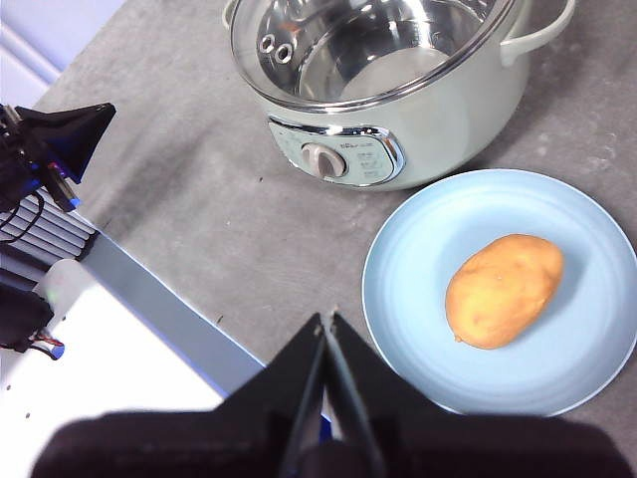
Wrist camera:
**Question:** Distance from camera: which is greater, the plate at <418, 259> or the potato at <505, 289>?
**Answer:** the plate

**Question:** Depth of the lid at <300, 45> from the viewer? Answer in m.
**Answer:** 0.452 m

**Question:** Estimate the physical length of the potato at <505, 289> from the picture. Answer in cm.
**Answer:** 9.4 cm

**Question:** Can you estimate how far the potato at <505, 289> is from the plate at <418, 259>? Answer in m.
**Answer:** 0.099 m

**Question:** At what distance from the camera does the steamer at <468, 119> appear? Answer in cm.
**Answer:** 34.7 cm

